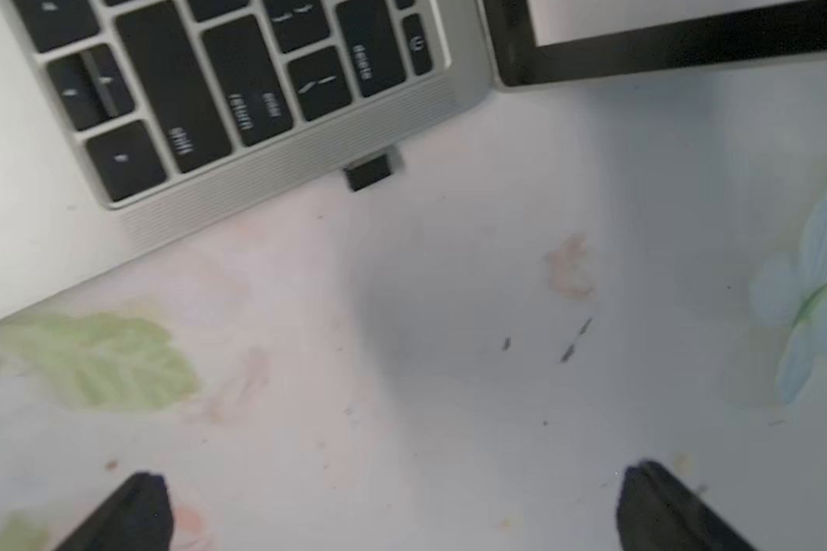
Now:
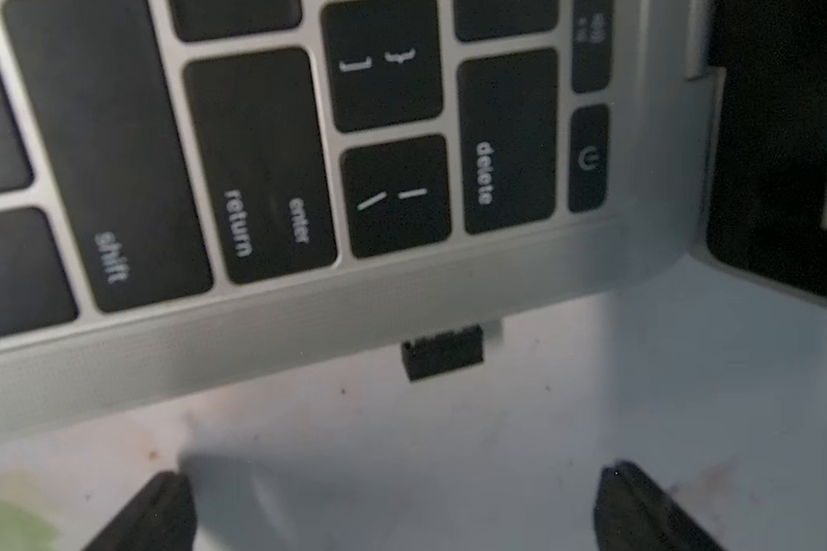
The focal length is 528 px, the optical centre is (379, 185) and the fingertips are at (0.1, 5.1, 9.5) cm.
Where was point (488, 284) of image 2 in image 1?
[382, 125]
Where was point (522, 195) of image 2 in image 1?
[386, 70]
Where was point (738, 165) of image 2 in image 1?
[496, 30]
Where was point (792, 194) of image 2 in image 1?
[520, 34]
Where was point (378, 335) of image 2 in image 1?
[328, 164]
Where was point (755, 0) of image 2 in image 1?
out of view
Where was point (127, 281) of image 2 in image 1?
[191, 153]
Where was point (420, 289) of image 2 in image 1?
[344, 133]
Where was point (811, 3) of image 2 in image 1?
out of view
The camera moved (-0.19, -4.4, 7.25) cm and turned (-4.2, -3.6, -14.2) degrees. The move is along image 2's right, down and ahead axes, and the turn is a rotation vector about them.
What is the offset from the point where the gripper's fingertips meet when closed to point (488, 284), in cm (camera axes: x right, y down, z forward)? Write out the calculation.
Same point in image 1: (382, 125)
Lens distortion: small
With the camera's turn undone = (382, 125) rotated by (4.2, 3.6, 14.2) degrees = (435, 92)
Parallax in y = 92 - 284 = -192 px
Pixels from centre = 92 - 185 = -93 px
Depth = (focal length * move down - pixels from centre * move ahead) / parallax = (528 * (-4.4) - (-93) * 7.25) / (-192) = (-2323.2 - (-674.25)) / (-192) = -1648.95 / (-192) = 8.6 cm
Right of the camera = (x - centre x) * depth / focal length = (488 - 379) * 8.6 / 528 = 1.8 cm
Down from the camera = (y - centre y) * depth / focal length = (284 - 185) * 8.6 / 528 = 1.6 cm
From the fingertips = (right, down, depth) - fingertips = (1.8, 1.6, 8.6) - (0.1, 5.1, 9.5) = (1.7, -3.5, -0.9) cm
Would closing now pinch that exact spot? no
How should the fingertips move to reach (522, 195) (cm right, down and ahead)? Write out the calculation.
Same point in image 1: (386, 70)
Lens distortion: small, but non-square pixels can throw off triangulation
Depth by eye ≈ 8.9 cm
Right of the camera = (x - centre x) * depth / focal length = (522 - 379) * 8.9 / 528 = 2.4 cm
Down from the camera = (y - centre y) * depth / focal length = (195 - 185) * 8.9 / 528 = 0.2 cm
From the fingertips = (right, down, depth) - fingertips = (2.4, 0.2, 8.9) - (0.1, 5.1, 9.5) = (2.3, -4.9, -0.6) cm
Would closing now pinch that exact spot? no
